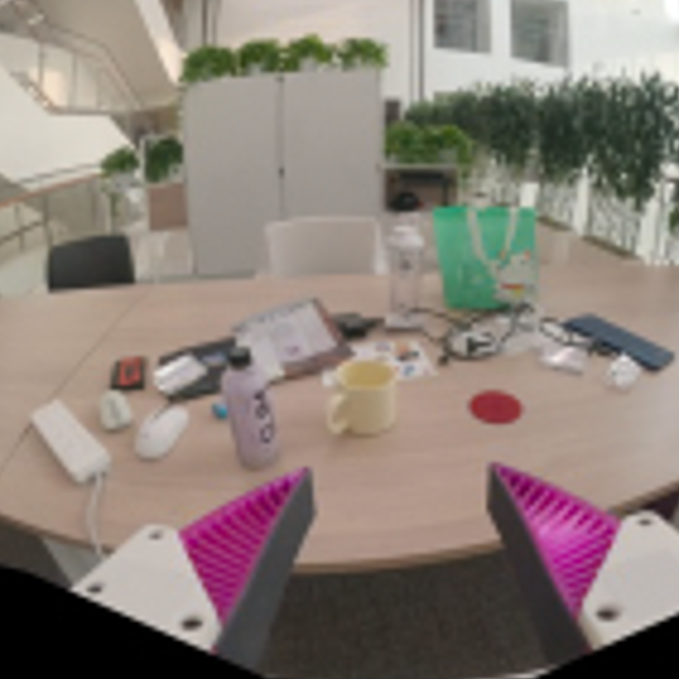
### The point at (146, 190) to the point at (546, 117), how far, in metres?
3.751 metres

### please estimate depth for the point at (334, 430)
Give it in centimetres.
62.8 centimetres

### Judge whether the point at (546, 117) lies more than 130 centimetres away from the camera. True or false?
true

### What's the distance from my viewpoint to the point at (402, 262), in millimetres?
959 millimetres

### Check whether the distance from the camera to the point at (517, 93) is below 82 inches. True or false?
false

